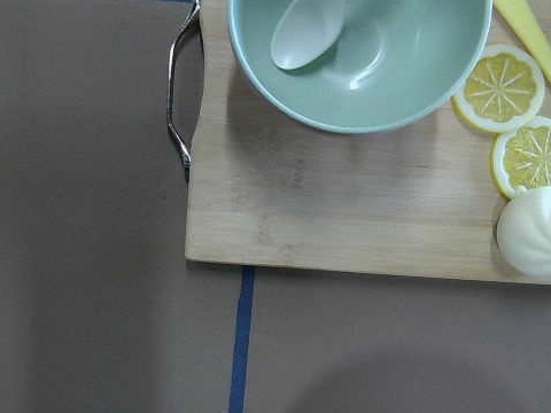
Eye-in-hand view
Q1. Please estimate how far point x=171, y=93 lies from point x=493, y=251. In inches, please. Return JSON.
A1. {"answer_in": 9.4}

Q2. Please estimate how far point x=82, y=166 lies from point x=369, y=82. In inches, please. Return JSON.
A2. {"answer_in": 7.7}

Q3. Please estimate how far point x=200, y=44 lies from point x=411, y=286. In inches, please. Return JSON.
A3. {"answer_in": 8.6}

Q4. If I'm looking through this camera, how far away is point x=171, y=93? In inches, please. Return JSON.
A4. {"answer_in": 14.0}

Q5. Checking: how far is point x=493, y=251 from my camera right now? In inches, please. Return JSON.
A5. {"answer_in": 14.3}

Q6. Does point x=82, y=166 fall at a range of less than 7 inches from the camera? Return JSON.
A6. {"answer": false}

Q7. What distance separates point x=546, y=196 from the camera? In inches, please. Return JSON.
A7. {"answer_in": 13.3}

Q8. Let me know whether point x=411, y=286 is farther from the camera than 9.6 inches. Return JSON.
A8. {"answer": true}

